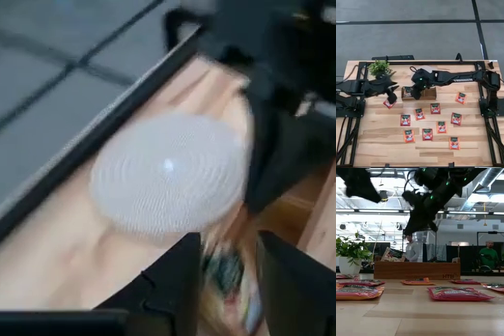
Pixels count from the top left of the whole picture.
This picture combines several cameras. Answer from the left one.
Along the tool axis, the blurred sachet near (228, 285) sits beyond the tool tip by 12 cm.
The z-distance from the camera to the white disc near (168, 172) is 42 cm.
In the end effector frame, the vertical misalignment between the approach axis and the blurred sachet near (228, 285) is 10 cm down.
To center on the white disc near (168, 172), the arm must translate left.
